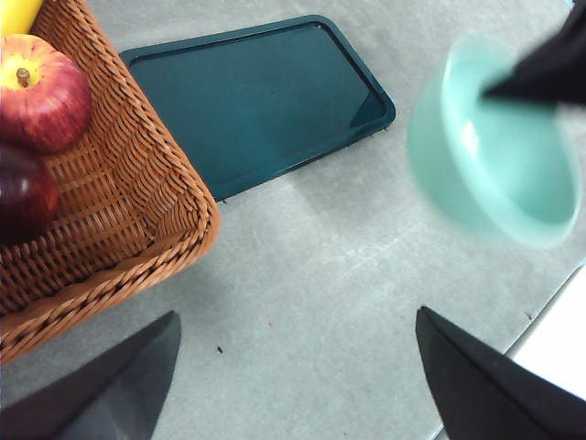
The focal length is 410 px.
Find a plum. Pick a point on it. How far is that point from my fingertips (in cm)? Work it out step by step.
Where the fingertips would meet: at (303, 320), depth ≈ 12.3 cm
Plum: at (23, 192), depth ≈ 23.9 cm
Forward = object depth - fingertip depth = 23.9 - 12.3 = 11.6 cm
Right of the fingertips ≈ -15.9 cm
Down from the fingertips ≈ -4.6 cm
Straight-line distance = sqrt(forward^2 + right^2 + down^2) = sqrt(11.6^2 + (-15.9)^2 + (-4.6)^2) = 20.2 cm
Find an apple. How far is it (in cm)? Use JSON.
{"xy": [41, 92], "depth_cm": 25.7}
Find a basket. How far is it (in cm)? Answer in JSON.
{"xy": [120, 206], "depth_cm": 31.4}
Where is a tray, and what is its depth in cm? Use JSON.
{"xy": [257, 102], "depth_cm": 41.3}
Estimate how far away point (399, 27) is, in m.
0.563
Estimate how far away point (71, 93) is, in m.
0.268
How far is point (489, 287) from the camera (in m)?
0.429
